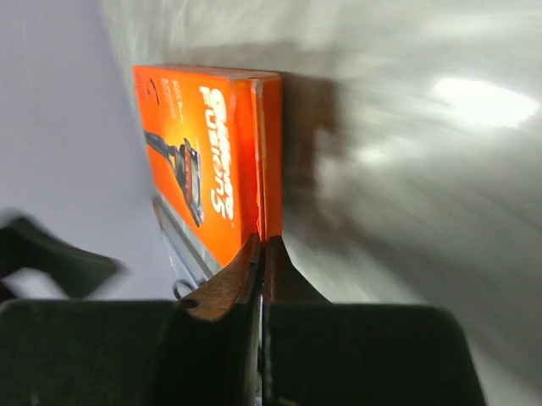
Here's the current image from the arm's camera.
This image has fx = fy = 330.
Q1. Which is nearest the camera out of the spot at pixel (212,30) and the spot at pixel (179,198)? Tell me briefly.
A1. It's the spot at pixel (212,30).

Q2. How far does the camera sit from the spot at pixel (528,117)? Tell me briefly.
A2. The camera is 7.4 centimeters from the spot at pixel (528,117).

Q3. For this image, is the camera closer to the spot at pixel (389,106) or not, when compared with the spot at pixel (138,34)? (Y/N)
A3. Y

Q4. The spot at pixel (465,28) is how far from the camera? Tell me briefly.
A4. Roughly 7.7 centimeters from the viewpoint.

Q5. Give the depth of the spot at pixel (119,271) relative to the camera. Tell me briefly.
A5. Around 25.3 centimeters.

